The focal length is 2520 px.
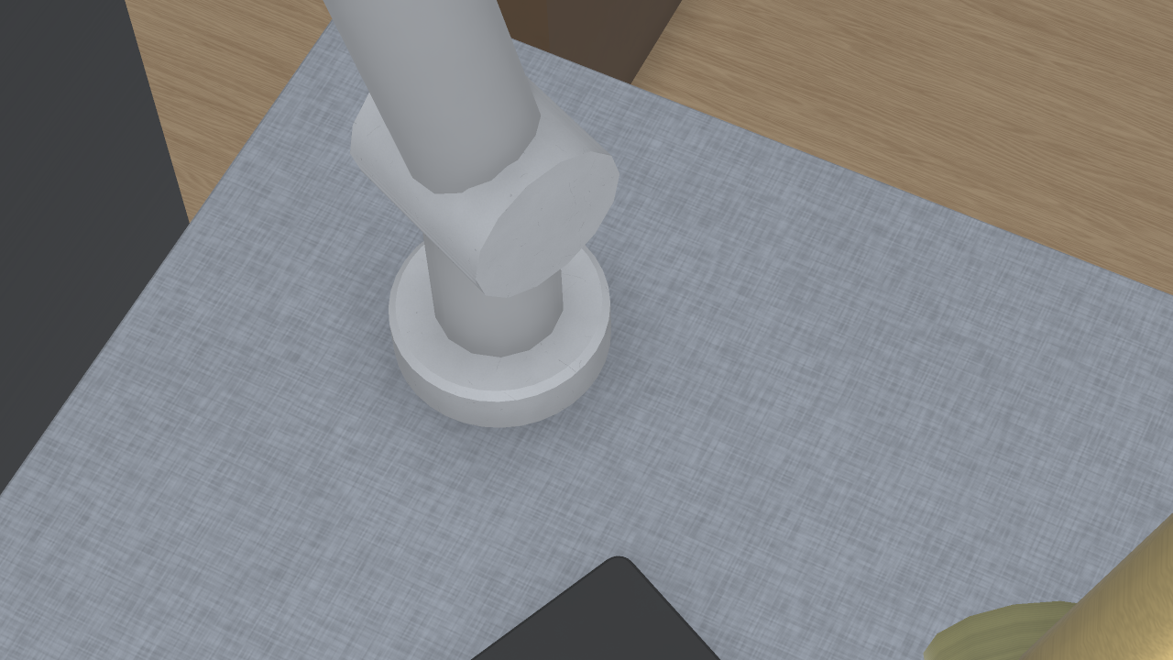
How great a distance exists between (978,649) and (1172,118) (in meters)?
1.887

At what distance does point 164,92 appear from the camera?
8.389 feet

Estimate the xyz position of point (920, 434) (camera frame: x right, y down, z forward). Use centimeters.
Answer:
(17.1, 5.4, 129.0)

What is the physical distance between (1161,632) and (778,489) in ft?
2.192

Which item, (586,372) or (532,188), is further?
(586,372)

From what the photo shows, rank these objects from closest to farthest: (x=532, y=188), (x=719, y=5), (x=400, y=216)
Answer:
(x=532, y=188), (x=400, y=216), (x=719, y=5)

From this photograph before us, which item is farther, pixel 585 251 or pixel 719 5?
pixel 719 5

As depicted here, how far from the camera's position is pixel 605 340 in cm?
129.7

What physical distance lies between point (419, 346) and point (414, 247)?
91 millimetres

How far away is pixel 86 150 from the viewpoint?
1.661m

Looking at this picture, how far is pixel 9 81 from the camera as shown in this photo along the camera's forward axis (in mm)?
1535

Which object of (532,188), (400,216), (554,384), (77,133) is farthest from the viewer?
(77,133)

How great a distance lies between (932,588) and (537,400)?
0.718 ft

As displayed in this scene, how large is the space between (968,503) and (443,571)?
0.874 feet

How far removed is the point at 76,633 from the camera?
124.5cm

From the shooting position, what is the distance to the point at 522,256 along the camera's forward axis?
3.859 feet

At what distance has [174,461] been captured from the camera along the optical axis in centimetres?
129.4

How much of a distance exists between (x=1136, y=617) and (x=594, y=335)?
0.684 meters

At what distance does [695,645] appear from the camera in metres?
1.220

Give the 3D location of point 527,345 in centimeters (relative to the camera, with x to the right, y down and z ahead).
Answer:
(-3.0, 0.8, 127.7)

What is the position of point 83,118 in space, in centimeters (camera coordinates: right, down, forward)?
(-32.8, -13.8, 164.1)

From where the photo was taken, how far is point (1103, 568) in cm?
124.8

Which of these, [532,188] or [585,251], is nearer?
[532,188]
